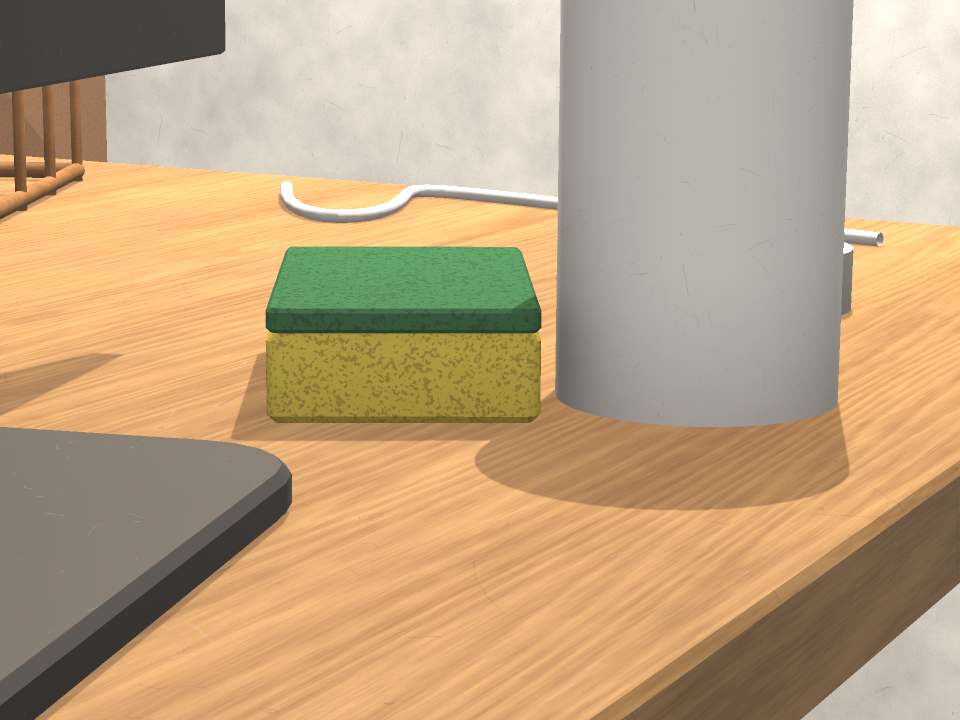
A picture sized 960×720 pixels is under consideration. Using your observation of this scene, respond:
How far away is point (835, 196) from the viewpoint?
549 millimetres

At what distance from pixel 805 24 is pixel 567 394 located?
10.8 centimetres

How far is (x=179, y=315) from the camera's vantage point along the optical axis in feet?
2.240

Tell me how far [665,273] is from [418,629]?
0.559 ft

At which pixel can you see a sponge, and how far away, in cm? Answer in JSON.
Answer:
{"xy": [403, 336], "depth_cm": 53.9}

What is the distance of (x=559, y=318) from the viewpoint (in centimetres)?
56.7

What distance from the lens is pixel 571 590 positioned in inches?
16.23

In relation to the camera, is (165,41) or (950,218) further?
(950,218)

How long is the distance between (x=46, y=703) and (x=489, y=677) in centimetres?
7.1

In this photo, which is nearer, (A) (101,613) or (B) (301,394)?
(A) (101,613)

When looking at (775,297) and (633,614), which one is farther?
(775,297)

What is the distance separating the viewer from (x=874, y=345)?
644 mm

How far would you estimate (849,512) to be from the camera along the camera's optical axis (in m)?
0.467

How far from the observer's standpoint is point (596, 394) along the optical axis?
0.552 m

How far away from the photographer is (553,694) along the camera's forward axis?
35.8 cm

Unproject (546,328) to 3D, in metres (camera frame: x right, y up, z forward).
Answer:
(0.020, 0.009, 0.666)

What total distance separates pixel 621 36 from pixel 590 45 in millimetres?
10

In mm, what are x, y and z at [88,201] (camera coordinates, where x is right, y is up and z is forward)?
(-162, 66, 940)
